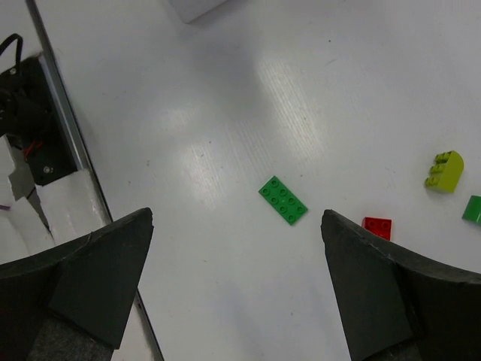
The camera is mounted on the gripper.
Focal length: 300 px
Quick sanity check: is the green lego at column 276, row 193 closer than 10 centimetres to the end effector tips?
No
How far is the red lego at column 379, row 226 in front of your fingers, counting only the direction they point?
11 centimetres more.
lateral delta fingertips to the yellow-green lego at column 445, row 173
24 centimetres right, approximately.
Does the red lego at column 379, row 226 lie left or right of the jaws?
That's right.
